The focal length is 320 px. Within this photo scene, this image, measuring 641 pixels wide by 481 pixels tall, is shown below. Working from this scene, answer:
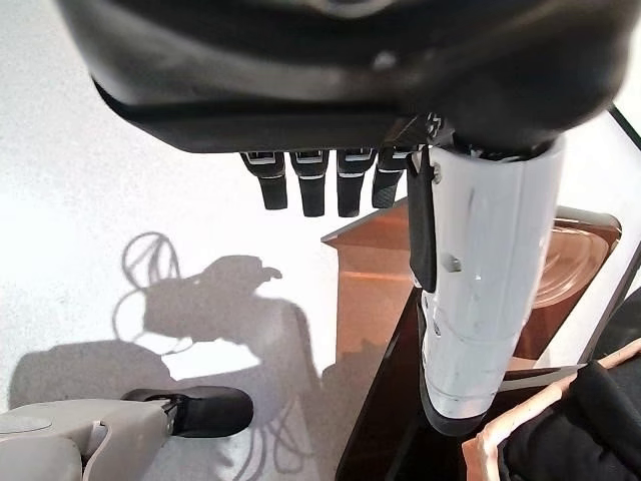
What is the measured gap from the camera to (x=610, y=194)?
1017 mm

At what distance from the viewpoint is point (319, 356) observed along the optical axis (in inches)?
20.63

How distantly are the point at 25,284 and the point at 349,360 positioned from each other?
459mm

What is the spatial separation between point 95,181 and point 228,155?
0.198 m

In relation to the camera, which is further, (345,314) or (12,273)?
(345,314)

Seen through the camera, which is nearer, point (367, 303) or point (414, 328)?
point (414, 328)

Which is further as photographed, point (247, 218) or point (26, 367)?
point (247, 218)

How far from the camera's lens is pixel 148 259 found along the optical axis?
0.463 m

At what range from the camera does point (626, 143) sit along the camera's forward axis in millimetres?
1165

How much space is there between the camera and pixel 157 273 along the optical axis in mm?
463

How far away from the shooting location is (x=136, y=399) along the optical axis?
0.402m

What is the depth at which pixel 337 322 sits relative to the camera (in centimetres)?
55.3

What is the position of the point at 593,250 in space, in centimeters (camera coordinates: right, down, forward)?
(34.7, 2.0, 43.2)

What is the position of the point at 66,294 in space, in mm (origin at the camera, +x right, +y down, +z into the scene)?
(-341, 76, 414)

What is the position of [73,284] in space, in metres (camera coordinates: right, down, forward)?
(-0.337, 0.064, 0.420)

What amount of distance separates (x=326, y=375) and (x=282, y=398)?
0.247ft

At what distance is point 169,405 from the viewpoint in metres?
0.379

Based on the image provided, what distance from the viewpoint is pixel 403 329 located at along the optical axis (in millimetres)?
357

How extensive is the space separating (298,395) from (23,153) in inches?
20.39

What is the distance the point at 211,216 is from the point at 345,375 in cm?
33.5

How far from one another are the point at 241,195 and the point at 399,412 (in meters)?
0.398
